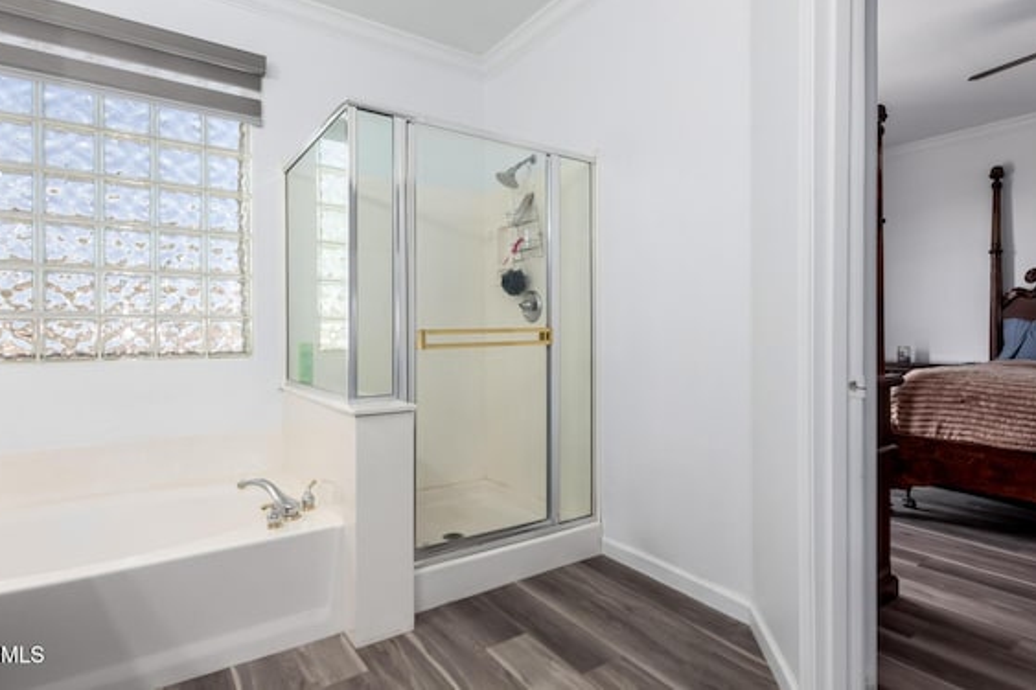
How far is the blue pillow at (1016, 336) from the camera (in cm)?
375.5
